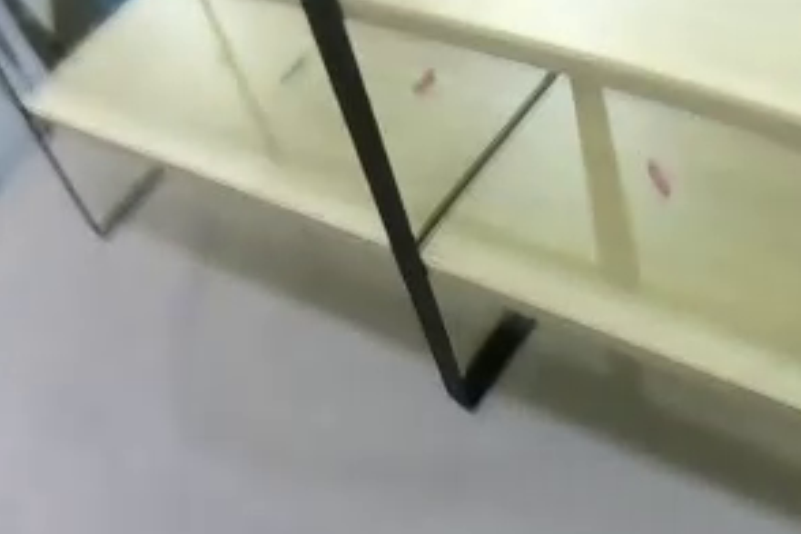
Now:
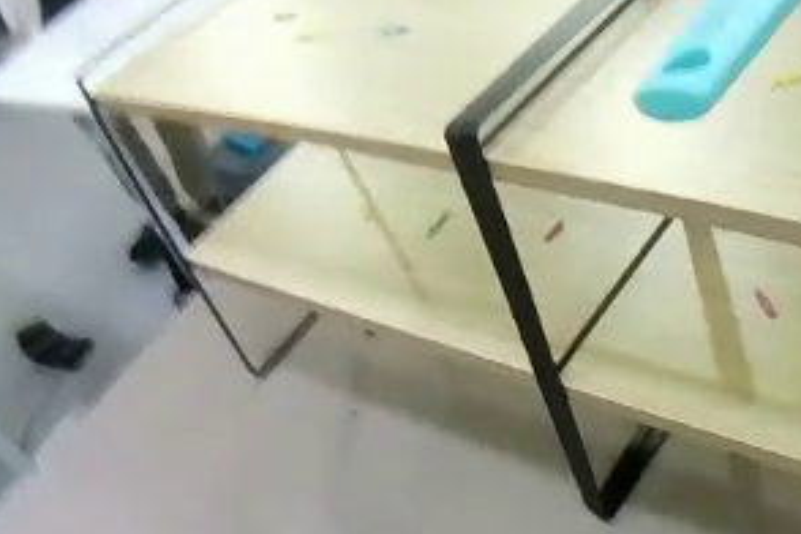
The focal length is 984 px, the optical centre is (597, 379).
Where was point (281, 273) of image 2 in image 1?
[124, 125]
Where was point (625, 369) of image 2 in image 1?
[495, 245]
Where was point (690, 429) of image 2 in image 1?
[569, 321]
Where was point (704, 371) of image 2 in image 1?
[584, 253]
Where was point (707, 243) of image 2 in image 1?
[595, 105]
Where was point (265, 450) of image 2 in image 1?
[105, 318]
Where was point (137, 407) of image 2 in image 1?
out of view
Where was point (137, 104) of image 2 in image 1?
out of view
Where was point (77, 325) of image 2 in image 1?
out of view
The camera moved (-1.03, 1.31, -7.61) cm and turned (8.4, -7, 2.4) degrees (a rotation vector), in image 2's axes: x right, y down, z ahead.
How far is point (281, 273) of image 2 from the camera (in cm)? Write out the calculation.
Same point in image 1: (124, 125)
Lens distortion: too large to triangulate
Estimated depth ≈ 78.5 cm
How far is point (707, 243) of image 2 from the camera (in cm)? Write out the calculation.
Same point in image 1: (595, 105)
Lens distortion: small
Corrected for the turn = (595, 105) rotated by (-8.4, 7, -2.4) degrees = (706, 252)
Disparity in y = 252 - 243 = 9 px, too small to triangulate
Estimated depth ≈ 68.8 cm
